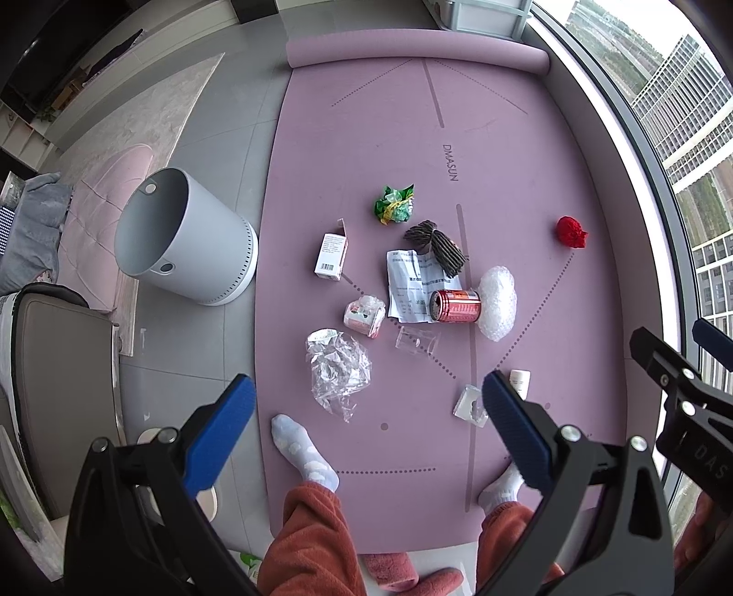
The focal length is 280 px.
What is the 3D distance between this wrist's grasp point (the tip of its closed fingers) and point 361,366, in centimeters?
39.6

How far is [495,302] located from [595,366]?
1.302ft

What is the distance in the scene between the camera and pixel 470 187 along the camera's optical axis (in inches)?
25.21

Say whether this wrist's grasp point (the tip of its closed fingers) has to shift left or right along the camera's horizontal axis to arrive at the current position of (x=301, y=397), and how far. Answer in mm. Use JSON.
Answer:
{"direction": "left", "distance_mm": 146}

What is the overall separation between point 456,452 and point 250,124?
1.110 metres

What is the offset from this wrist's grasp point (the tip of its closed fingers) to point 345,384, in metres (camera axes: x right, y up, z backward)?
(-0.041, -0.121, -0.360)

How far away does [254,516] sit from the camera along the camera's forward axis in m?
0.534

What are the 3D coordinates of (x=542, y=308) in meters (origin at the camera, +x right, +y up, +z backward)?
(0.415, -0.026, -0.578)

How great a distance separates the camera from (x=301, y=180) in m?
0.671

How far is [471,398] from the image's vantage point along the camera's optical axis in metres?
0.557

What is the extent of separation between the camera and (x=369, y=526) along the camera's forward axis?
1.690ft

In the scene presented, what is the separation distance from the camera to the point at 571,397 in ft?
1.750

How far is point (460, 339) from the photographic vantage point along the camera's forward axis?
0.582m

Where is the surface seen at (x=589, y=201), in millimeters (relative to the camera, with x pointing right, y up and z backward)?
(667, 291, -613)

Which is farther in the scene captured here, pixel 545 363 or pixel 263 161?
pixel 263 161

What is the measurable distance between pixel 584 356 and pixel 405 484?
54.0 centimetres

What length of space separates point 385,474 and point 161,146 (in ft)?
4.364

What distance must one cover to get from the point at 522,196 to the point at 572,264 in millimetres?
224

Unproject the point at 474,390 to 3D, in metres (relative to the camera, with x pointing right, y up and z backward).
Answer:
(0.232, -0.203, -0.559)

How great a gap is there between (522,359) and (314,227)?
57.7 cm

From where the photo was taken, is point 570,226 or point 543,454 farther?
point 570,226

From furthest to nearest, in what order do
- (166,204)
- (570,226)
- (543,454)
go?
(570,226), (166,204), (543,454)

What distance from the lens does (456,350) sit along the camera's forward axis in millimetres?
579

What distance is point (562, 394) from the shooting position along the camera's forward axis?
0.538 m

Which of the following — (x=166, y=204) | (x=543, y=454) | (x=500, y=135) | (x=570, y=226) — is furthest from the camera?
(x=500, y=135)

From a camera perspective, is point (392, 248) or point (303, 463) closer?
point (303, 463)

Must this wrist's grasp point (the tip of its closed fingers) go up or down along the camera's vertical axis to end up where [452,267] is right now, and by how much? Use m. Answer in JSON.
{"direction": "up", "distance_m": 0.096}
